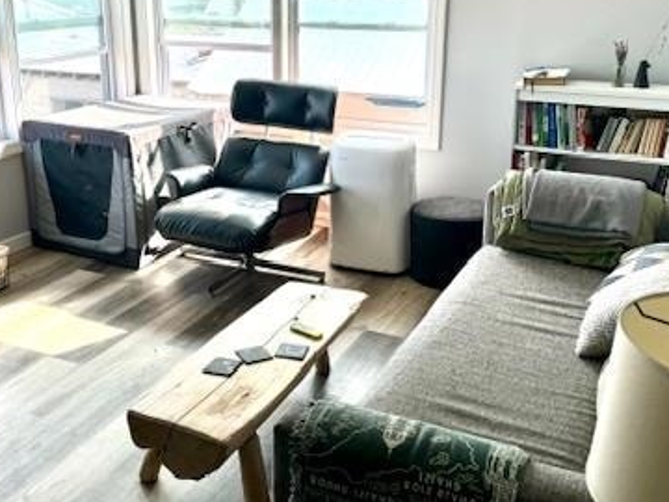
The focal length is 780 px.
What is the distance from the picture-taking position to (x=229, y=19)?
505cm

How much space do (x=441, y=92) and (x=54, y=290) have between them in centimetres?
242

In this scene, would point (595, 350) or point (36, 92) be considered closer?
point (595, 350)

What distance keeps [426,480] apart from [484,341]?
3.41 ft

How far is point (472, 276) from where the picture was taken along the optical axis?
314cm

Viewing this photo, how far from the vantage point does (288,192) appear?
3921 millimetres

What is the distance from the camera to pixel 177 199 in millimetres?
4176

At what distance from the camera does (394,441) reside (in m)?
1.69

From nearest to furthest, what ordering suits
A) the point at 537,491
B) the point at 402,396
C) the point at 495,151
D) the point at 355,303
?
the point at 537,491, the point at 402,396, the point at 355,303, the point at 495,151

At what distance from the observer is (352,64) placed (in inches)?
190

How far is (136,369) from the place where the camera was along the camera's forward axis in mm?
3321

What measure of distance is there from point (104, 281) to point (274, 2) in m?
2.03

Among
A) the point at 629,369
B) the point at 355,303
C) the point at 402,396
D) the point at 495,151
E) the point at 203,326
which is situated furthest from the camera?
the point at 495,151

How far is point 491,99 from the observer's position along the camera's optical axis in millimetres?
4415

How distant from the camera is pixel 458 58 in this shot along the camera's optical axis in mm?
4419

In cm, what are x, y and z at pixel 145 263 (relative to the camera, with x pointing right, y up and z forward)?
(-109, -7, 444)

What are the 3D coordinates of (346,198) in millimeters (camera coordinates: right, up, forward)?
(63, 291, 4247)

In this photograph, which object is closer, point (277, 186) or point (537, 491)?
point (537, 491)

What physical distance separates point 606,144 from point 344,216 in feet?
4.52

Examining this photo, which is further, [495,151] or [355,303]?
[495,151]

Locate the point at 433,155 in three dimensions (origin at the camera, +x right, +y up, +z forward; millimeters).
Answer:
(585, 572, 4650)

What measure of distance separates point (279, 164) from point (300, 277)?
66 cm

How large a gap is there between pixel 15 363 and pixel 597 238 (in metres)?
2.49
